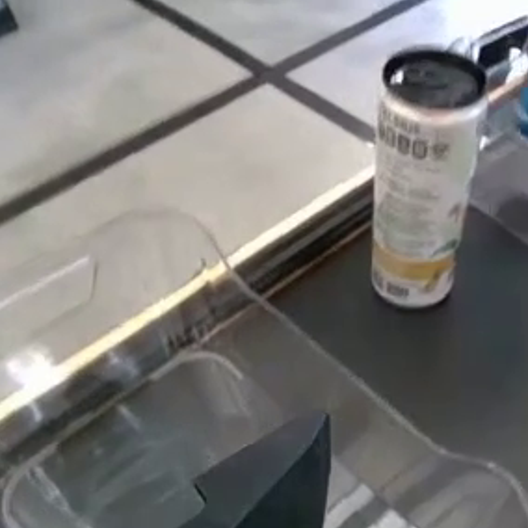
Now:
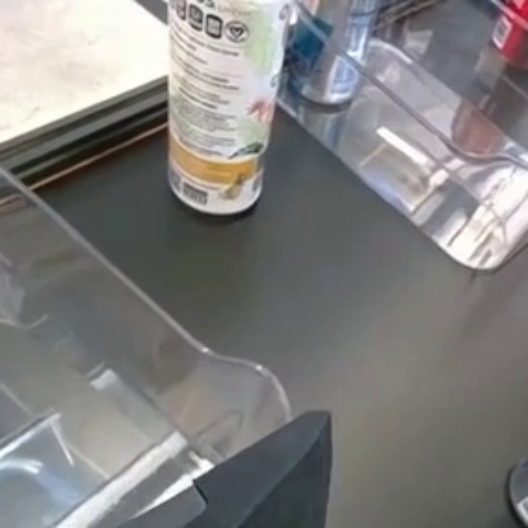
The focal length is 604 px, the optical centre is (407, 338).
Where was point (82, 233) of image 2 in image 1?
[304, 334]
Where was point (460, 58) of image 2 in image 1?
out of view
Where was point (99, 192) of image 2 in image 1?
[315, 295]
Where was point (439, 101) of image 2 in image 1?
out of view
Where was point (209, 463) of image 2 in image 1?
out of view
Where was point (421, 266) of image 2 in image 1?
out of view
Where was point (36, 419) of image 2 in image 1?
hidden
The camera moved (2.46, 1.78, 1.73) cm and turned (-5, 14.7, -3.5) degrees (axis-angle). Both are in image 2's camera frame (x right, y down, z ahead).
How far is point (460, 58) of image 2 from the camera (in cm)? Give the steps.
Match in image 1: out of view, so can't triangulate
Depth ~ 56.0 cm
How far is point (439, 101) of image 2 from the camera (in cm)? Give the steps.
Match in image 1: out of view, so can't triangulate
Depth ~ 51.3 cm
